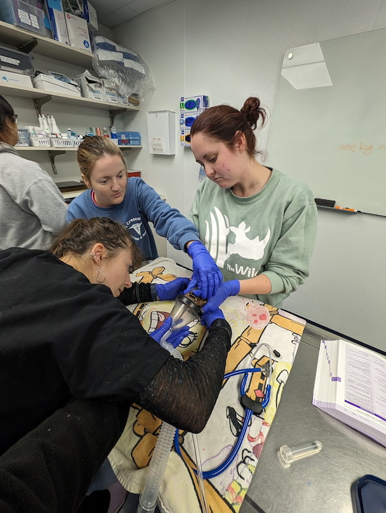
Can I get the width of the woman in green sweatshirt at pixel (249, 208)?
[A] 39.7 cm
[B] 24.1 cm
[A] 39.7 cm
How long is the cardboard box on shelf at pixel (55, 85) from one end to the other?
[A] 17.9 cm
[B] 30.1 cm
[B] 30.1 cm
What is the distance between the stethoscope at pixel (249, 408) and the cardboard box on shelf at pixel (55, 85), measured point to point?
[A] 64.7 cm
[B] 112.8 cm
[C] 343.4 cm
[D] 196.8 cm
[D] 196.8 cm
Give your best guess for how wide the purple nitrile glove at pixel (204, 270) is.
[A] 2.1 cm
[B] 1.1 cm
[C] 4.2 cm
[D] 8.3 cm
[D] 8.3 cm
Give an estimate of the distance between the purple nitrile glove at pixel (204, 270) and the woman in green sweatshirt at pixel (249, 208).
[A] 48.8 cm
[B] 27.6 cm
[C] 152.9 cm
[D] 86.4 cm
[B] 27.6 cm
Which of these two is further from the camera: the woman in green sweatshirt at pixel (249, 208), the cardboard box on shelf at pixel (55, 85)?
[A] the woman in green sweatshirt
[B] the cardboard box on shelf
[B] the cardboard box on shelf
